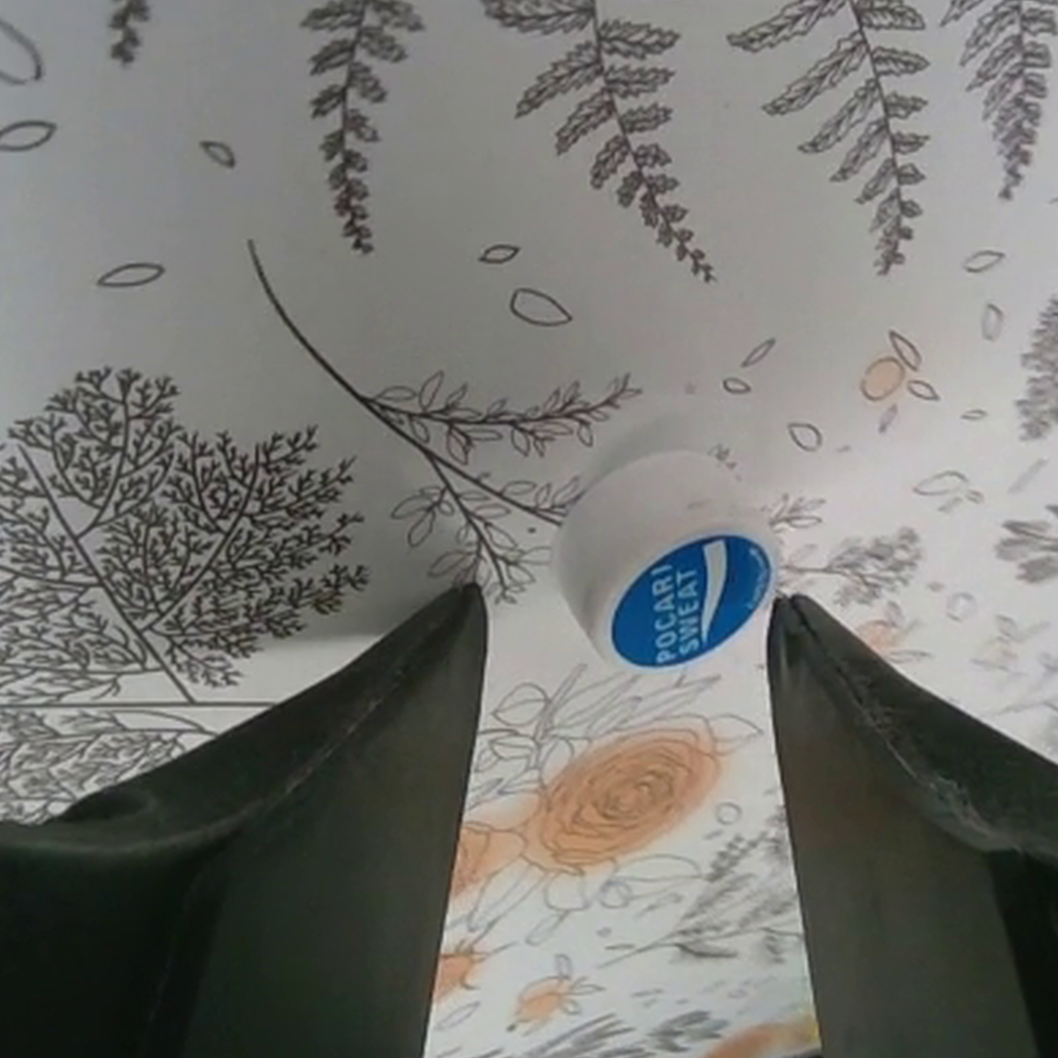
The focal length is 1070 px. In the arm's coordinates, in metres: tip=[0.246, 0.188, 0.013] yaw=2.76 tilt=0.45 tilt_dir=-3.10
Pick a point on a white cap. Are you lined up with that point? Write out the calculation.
White cap: pixel (670, 564)
Going straight down, the gripper lands at: (615, 611)
Error right in the image ≈ 0.007 m
Error up in the image ≈ 0.010 m
Image right, in the arm's axes = (cos(yaw), sin(yaw)) = (cos(2.76), sin(2.76)) = (-0.928, 0.372)
Image up, in the arm's axes = (-sin(yaw), cos(yaw)) = (-0.372, -0.928)
Move = error right × image right + error up × image up = 0.007 × (-0.928, 0.372) + 0.010 × (-0.372, -0.928) = (-0.010, -0.007) m
New position = tip + move = (0.246, 0.188) + (-0.010, -0.007) = (0.236, 0.181) m
Distance to move = √((-0.010)² + (-0.007)²) = 0.012 m
Lined up (within 0.02 m)? 0.012 < 0.02, so yes
